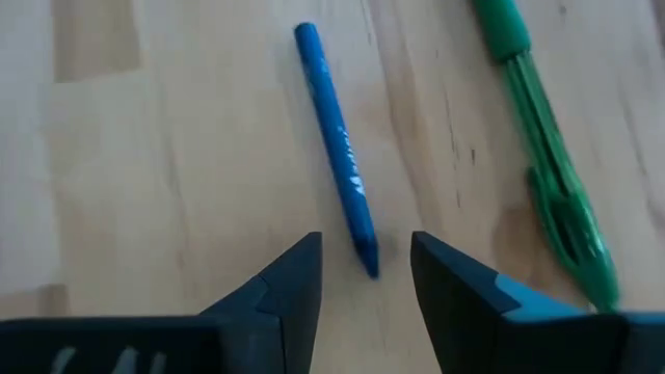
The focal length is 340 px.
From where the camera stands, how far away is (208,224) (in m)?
0.12

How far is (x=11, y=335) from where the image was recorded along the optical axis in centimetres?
3.5

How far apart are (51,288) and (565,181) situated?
0.18 meters

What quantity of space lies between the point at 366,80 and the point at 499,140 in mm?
51

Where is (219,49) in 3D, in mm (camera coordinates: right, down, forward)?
(-42, -49, 120)

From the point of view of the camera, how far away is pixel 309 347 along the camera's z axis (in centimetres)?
8.4

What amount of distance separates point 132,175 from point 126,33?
0.169ft

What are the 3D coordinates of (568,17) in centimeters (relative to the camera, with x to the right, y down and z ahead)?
(8.2, -6.1, 11.9)

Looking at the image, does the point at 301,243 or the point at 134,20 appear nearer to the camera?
the point at 301,243

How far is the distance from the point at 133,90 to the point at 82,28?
0.099 ft

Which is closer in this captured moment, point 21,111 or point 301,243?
point 301,243

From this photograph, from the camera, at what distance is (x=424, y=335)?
11.4cm

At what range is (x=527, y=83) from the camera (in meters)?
0.11

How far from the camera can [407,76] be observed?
0.390 feet

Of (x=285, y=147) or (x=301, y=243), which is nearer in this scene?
(x=301, y=243)

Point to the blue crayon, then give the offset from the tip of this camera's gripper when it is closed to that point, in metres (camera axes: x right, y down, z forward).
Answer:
(335,148), offset (-0.012, -0.032, 0.005)

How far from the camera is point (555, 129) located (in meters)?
0.11

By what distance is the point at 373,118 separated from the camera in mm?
118
